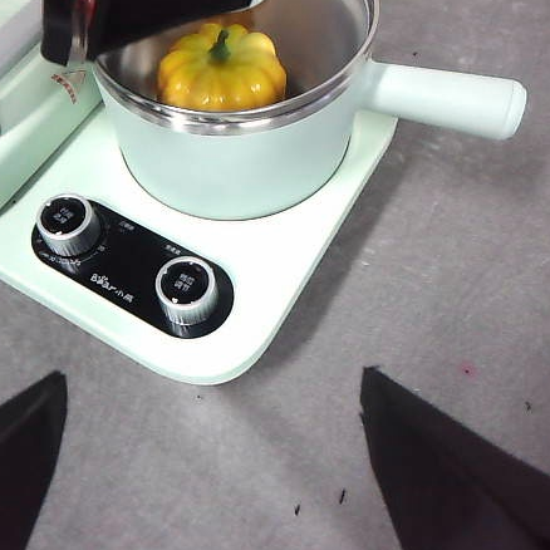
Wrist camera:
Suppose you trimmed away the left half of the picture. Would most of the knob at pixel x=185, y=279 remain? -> no
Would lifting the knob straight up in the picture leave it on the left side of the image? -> yes
